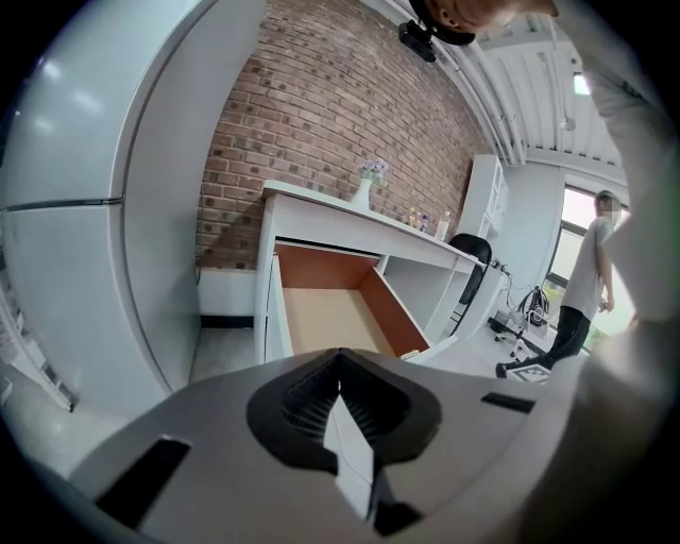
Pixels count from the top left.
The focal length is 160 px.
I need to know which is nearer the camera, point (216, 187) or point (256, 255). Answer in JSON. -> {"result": "point (216, 187)"}
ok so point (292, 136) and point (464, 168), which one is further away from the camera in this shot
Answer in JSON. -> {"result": "point (464, 168)"}
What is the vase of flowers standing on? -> The vase of flowers is standing on top of the white desk.
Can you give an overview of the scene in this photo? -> A fisheye view shows a room with a white desk whose drawer is pulled open, and a large pale cabinet or fridge on the left. A person stands near a window on the right, and part of another person's head shows at the top. A grey and black gripper fills the bottom of the view.
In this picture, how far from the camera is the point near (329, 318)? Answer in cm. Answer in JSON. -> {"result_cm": 38.9}
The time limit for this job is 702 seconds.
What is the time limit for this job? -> 702 seconds
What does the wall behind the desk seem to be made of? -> Reddish-brown brick
